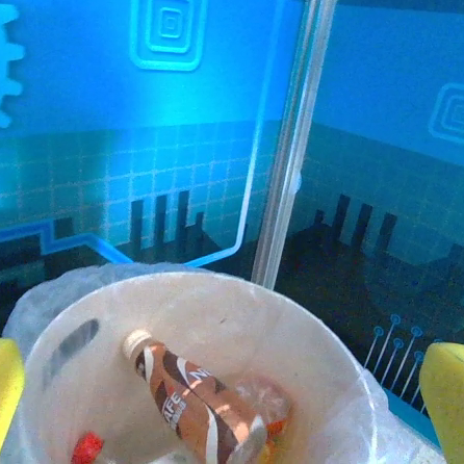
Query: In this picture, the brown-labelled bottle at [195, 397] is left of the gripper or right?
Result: left
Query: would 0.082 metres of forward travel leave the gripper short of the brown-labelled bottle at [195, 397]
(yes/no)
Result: Yes.
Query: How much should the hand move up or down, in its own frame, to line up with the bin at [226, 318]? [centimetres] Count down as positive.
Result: 22.7
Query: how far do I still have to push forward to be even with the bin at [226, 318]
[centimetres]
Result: 27.1
